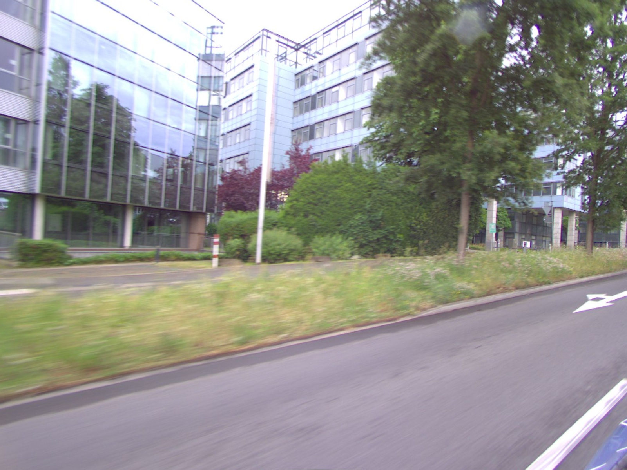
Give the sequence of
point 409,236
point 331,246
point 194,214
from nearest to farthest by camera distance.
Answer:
point 331,246 → point 409,236 → point 194,214

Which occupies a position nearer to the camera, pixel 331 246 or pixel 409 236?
pixel 331 246

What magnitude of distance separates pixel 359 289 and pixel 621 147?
16520 mm

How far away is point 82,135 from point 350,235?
1758 centimetres

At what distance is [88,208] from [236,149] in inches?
1043

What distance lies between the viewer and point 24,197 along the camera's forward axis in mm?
21132

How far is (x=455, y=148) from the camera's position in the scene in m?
12.4

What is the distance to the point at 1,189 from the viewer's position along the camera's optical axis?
19663mm

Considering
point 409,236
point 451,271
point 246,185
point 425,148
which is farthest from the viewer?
point 246,185

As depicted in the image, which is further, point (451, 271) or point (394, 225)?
point (394, 225)

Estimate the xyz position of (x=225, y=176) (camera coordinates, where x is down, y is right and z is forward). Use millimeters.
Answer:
(-4438, -6876, 30759)

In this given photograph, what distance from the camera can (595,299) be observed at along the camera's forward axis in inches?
359

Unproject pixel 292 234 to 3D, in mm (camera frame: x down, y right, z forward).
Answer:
(-12, -1007, 18453)

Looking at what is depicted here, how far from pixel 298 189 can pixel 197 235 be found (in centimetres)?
1365

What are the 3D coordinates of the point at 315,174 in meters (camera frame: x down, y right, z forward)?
(-2.82, 0.10, 18.62)

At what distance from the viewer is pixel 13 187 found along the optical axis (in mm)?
19918

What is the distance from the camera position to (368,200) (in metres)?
17.9

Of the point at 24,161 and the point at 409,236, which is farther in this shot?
the point at 24,161

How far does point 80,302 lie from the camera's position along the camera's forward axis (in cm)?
624

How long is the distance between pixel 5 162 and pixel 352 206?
17666mm

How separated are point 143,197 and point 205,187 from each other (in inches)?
211

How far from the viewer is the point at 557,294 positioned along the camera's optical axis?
978 cm

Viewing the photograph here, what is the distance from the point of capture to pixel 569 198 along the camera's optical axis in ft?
165
